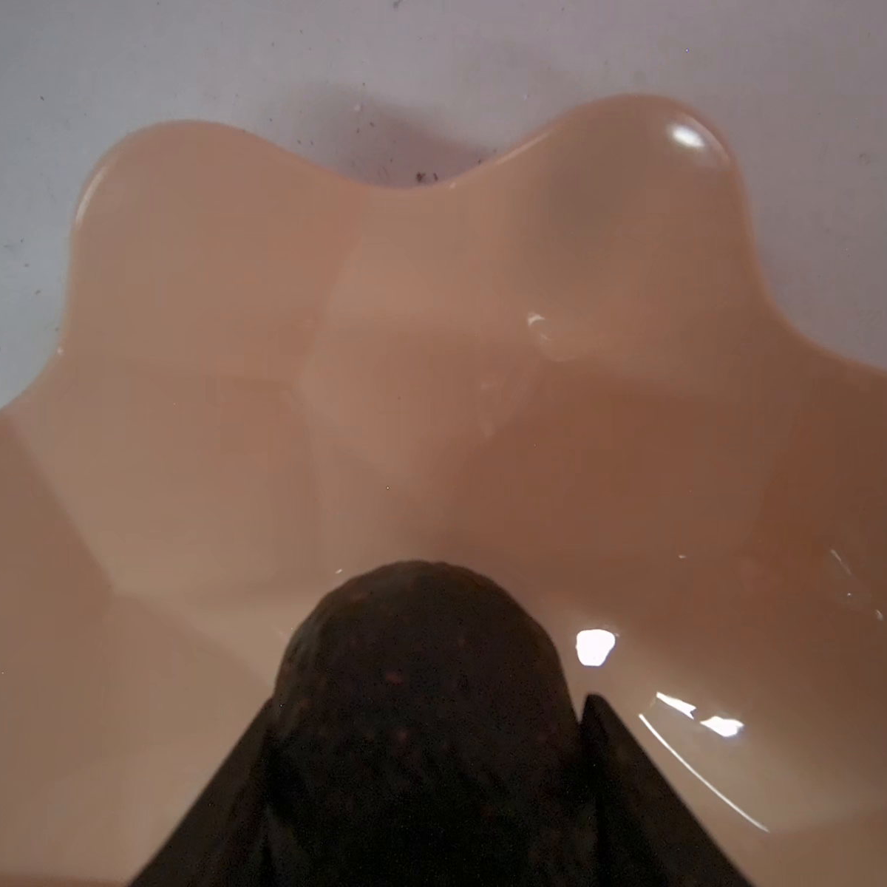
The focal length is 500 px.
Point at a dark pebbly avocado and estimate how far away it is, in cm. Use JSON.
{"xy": [429, 783], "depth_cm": 6.4}
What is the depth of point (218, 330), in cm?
11.1
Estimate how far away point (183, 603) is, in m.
0.136
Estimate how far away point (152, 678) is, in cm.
13.4
